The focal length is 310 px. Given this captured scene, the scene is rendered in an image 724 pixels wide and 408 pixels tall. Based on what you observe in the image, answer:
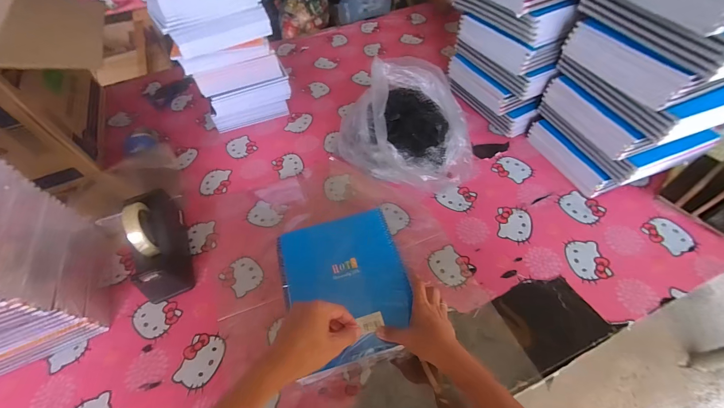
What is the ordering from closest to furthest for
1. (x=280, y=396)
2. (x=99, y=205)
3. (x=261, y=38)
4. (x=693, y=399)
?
(x=280, y=396) < (x=261, y=38) < (x=99, y=205) < (x=693, y=399)

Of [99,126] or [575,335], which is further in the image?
[99,126]

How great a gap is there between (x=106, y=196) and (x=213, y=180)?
31.7 centimetres

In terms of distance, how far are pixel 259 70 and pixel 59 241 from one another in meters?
0.543

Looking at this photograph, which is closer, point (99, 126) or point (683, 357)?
point (99, 126)

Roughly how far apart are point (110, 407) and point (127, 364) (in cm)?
6.1

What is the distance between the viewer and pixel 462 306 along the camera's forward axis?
22.17 inches

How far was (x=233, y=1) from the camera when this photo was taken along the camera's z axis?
2.151ft

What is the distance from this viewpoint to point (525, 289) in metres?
0.567

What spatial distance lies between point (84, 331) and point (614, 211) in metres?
1.038

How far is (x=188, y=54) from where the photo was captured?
2.229 feet

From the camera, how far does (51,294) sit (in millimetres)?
487

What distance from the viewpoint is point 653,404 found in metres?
1.231

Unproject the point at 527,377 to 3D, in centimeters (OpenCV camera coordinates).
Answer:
(26.3, 27.5, 49.7)

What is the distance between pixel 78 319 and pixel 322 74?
872 mm

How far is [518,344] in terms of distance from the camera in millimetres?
515

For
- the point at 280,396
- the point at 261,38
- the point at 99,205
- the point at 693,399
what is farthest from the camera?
the point at 693,399

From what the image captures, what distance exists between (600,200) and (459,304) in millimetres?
398

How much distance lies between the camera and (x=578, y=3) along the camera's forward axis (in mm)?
578

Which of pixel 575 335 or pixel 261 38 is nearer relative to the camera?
pixel 575 335

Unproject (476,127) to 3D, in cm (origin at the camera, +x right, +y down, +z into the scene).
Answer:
(30.8, -20.5, 84.3)

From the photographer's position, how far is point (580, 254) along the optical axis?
60.5 centimetres

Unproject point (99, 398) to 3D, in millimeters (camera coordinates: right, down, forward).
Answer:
(-427, 315, 508)
